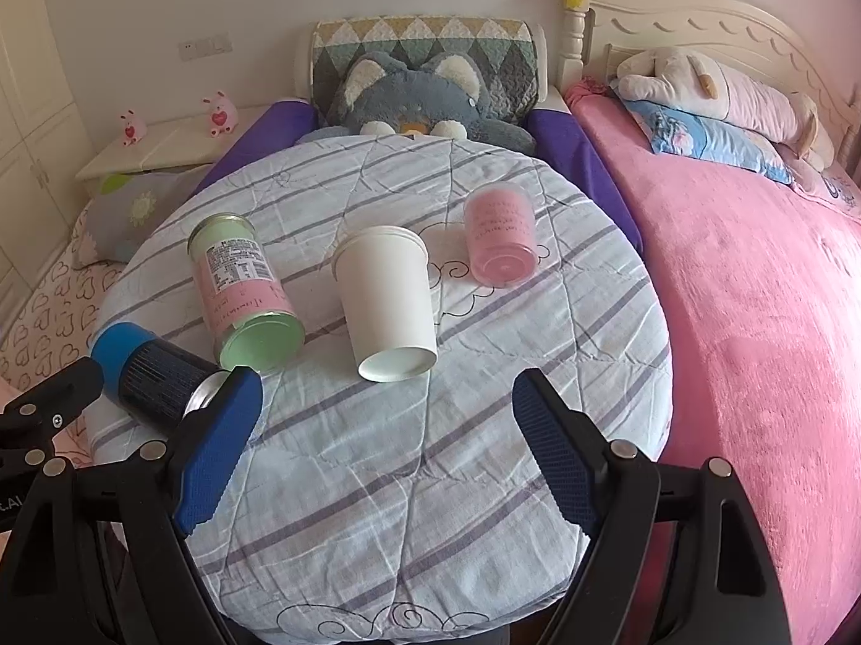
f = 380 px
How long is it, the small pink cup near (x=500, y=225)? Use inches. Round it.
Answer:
3 inches
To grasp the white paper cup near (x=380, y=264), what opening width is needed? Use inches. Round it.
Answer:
2 inches
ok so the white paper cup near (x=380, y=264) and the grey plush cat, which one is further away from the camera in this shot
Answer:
the grey plush cat
